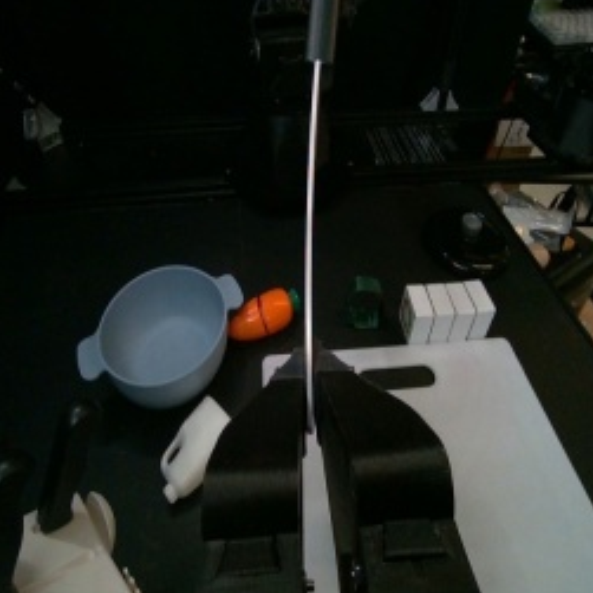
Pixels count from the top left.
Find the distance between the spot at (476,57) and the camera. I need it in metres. 0.645 m
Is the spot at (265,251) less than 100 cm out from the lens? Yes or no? yes
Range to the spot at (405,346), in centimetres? 41.1 cm
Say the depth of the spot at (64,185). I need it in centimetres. 56.9 cm
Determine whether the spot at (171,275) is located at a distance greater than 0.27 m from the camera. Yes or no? yes
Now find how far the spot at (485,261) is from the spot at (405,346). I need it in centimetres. 16.5 cm
